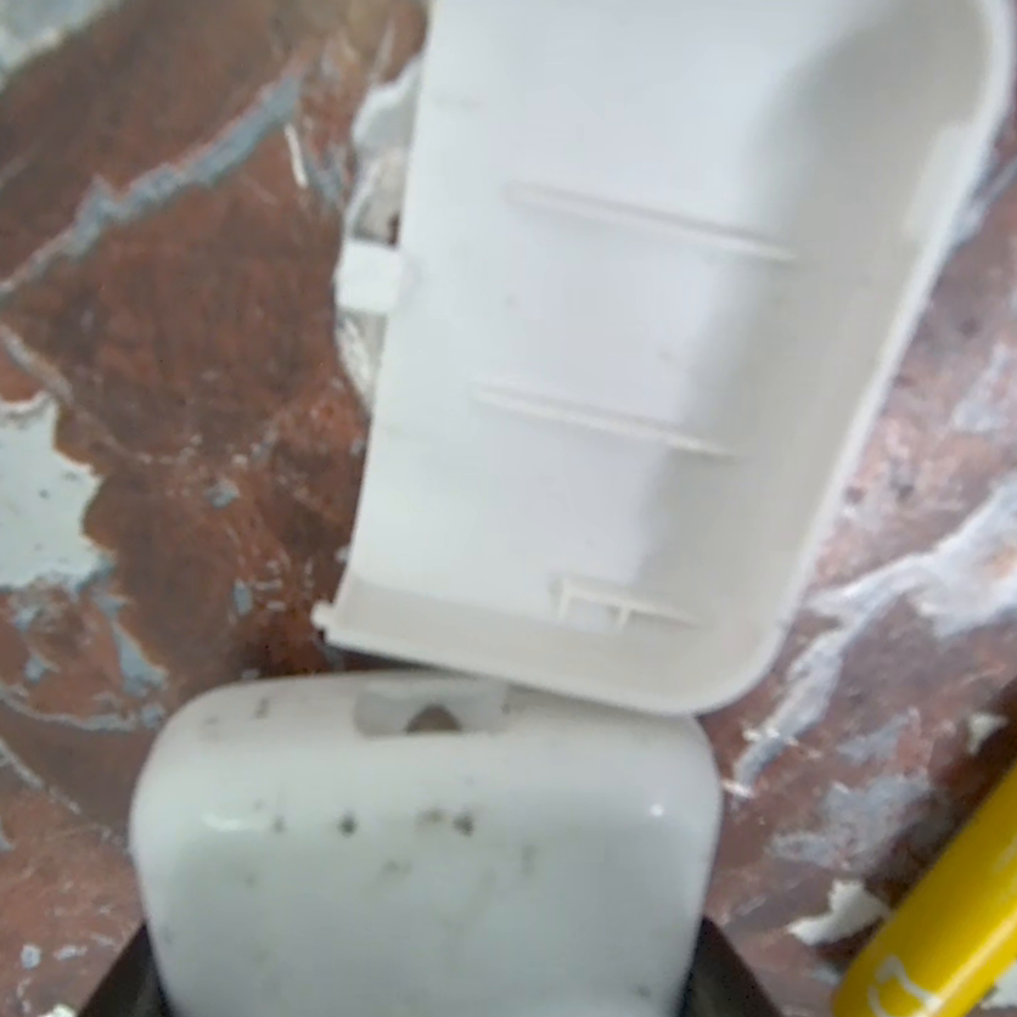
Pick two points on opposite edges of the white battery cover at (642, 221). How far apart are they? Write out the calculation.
Actual span ~ 3.8 cm
Edges: (406, 178), (936, 275)
Apparent span = sqrt((936 - 406)**2 + (275 - 178)**2) = 539 px
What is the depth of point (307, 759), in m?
0.071
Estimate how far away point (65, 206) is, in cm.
7.0
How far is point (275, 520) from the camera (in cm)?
8.1
